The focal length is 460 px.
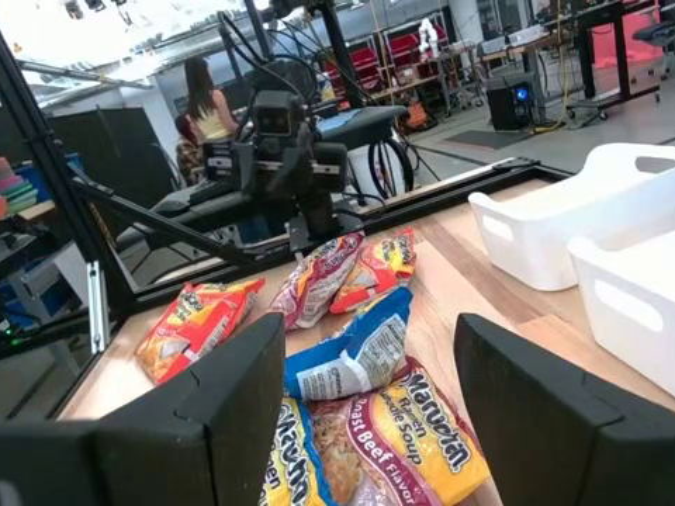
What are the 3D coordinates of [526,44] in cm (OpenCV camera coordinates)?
(196.8, -217.3, 474.0)

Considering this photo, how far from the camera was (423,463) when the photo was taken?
9.90 inches

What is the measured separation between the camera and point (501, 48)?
4923 millimetres

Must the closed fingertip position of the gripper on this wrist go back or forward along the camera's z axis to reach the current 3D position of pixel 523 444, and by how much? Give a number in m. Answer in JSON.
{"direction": "back", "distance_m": 0.032}

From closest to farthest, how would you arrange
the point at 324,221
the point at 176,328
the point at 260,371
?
the point at 260,371 < the point at 176,328 < the point at 324,221

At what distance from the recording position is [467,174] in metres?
0.932

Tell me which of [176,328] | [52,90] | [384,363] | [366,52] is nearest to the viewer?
[384,363]

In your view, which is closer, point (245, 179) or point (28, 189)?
point (245, 179)

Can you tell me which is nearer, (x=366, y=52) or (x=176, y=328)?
(x=176, y=328)

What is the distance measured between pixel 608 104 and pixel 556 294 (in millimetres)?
4926

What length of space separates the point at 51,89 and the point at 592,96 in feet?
18.012

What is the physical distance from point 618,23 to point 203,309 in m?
5.466

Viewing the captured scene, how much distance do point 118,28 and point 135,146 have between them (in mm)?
1175

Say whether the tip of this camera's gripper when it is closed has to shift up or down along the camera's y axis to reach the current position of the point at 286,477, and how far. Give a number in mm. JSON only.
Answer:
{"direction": "down", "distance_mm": 117}

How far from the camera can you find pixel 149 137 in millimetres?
4667

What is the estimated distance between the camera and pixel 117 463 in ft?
0.129

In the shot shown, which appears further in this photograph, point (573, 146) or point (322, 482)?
point (573, 146)

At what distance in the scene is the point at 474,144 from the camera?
15.640 ft

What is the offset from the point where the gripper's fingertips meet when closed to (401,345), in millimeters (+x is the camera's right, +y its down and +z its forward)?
(37, 48, 221)

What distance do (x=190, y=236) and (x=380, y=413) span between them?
0.572 meters

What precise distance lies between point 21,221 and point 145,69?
4153 mm

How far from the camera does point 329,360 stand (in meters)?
0.328

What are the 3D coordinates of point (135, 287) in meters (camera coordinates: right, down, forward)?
(-0.395, 0.068, 0.881)

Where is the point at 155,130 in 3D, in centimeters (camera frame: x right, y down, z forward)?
(-194.1, -130.9, 480.7)

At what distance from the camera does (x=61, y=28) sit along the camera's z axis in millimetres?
4311

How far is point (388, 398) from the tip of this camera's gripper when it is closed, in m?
0.201

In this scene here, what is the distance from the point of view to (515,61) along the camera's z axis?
5.199 meters
